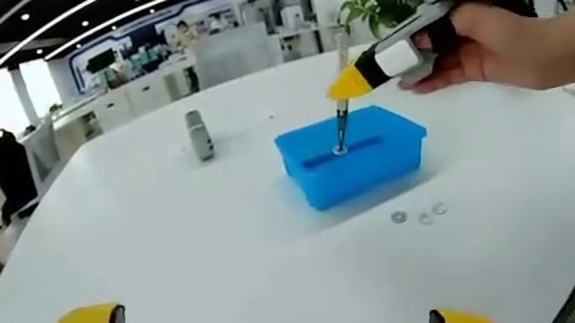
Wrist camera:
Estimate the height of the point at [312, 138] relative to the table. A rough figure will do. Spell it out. Four centimetres.
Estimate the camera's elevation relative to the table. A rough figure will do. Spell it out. Twenty-one centimetres.
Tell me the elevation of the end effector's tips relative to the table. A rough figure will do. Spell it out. Ten centimetres.
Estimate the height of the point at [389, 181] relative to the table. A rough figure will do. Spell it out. Zero centimetres.
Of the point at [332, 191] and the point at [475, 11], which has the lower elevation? The point at [332, 191].
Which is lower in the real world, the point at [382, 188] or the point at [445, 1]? The point at [382, 188].
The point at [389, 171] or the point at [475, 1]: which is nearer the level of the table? The point at [389, 171].
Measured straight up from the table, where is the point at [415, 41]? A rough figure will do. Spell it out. Eighteen centimetres.
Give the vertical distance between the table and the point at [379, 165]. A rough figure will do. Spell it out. Three centimetres.
